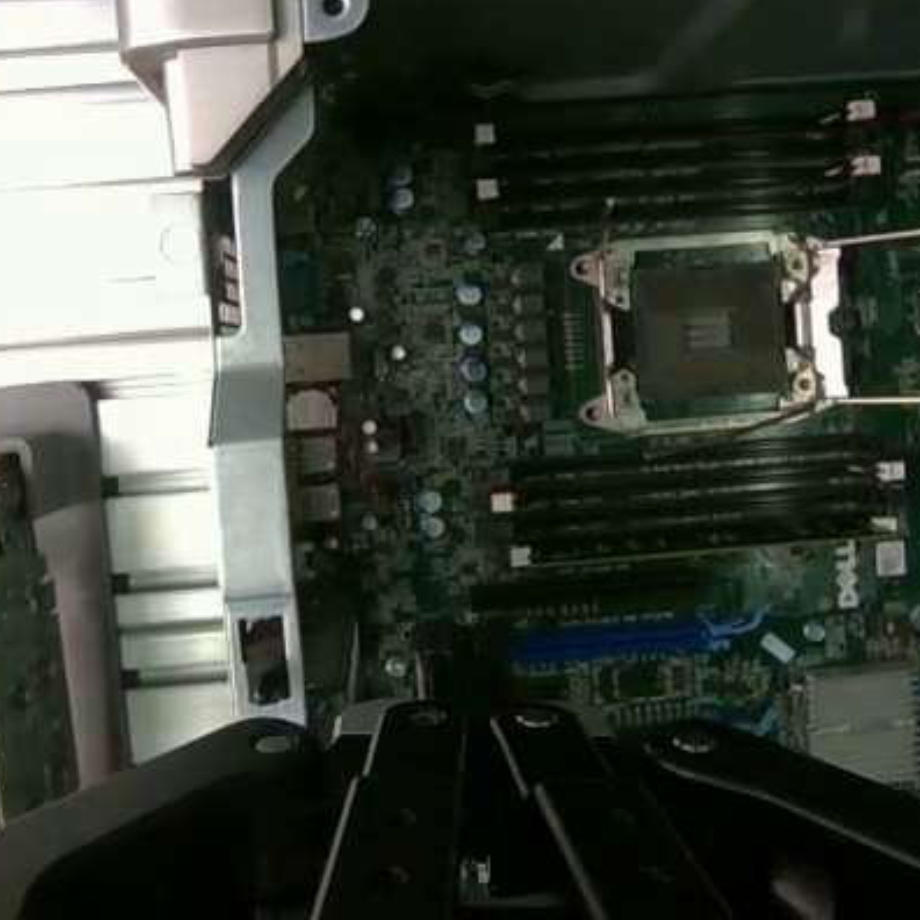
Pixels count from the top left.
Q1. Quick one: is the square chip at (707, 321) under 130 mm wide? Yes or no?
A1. Yes

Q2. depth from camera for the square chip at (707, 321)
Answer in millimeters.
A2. Its depth is about 353 mm.

